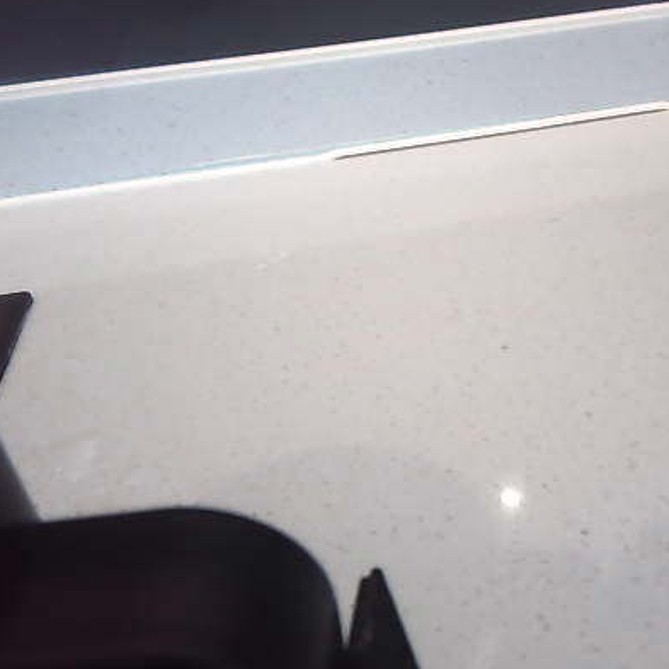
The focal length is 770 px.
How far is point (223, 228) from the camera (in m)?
0.36
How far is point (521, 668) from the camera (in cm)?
17.1
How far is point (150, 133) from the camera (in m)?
0.40
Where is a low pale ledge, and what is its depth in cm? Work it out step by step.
Pixel: (370, 101)
Endpoints: (399, 41), (412, 137)
Apparent size = sqrt((412 - 399)**2 + (137 - 41)**2) = 97 px
True size ~ 5.1 cm
Distance from the camera = focal length * true size / apparent size = 770 * 5.1 / 97 = 40.5 cm
